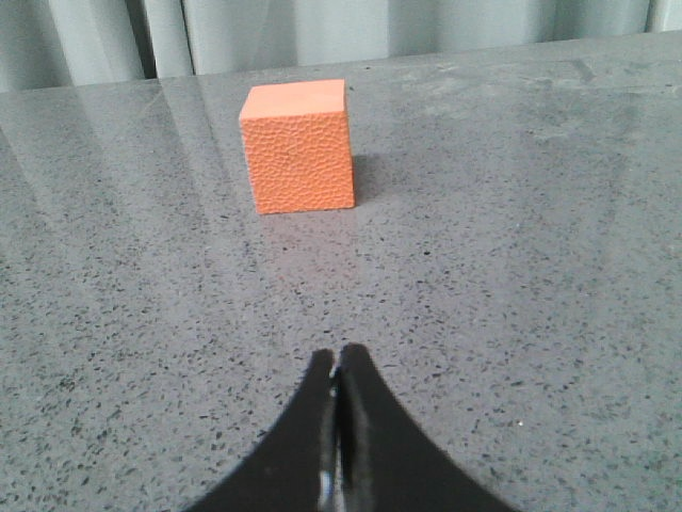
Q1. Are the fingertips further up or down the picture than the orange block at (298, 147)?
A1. down

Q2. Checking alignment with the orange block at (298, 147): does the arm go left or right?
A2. left

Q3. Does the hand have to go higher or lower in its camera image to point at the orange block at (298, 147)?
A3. up

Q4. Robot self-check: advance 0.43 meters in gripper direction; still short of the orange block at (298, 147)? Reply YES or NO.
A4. NO

